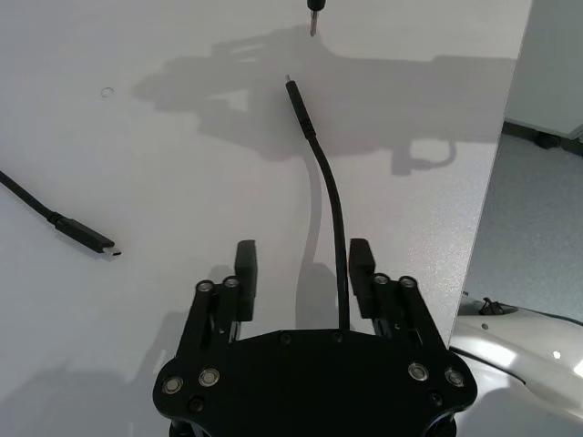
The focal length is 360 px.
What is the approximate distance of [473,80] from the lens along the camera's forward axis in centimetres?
26.5

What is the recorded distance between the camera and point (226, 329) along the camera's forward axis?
128 mm

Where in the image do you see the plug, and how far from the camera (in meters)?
(296, 94), 0.226 meters

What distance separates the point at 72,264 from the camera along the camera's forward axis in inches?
6.73

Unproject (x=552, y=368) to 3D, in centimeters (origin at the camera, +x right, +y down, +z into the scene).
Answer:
(51.6, 29.2, 69.9)

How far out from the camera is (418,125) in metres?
0.241

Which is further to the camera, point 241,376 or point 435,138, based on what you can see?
point 435,138

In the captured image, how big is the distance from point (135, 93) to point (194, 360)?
0.564 ft

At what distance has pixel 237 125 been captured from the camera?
21.6 centimetres

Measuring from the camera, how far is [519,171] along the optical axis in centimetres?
149.4

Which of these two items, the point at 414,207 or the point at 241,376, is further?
the point at 414,207

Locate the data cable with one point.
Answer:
(334, 195)

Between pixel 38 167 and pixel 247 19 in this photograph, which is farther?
pixel 247 19

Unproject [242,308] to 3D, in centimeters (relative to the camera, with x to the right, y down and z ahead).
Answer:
(-1.9, 3.6, 14.5)

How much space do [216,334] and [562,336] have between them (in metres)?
0.941

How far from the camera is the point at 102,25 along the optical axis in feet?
0.758

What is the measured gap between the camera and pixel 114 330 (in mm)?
163

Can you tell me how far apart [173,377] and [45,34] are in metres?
0.233

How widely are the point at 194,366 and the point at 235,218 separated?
9.8cm
